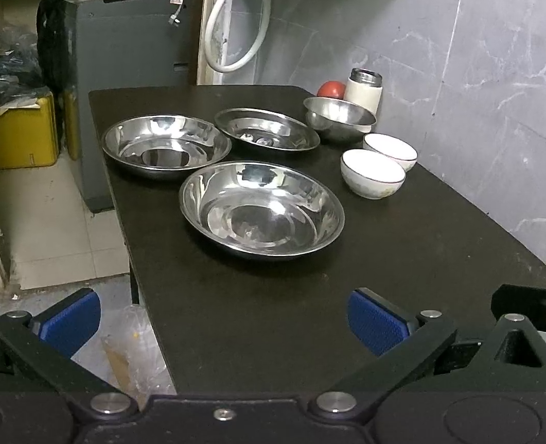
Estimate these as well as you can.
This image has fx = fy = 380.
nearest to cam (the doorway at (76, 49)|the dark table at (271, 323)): The dark table
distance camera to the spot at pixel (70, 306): 4 inches
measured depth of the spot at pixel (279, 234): 15 inches
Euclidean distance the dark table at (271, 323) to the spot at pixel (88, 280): 45 inches
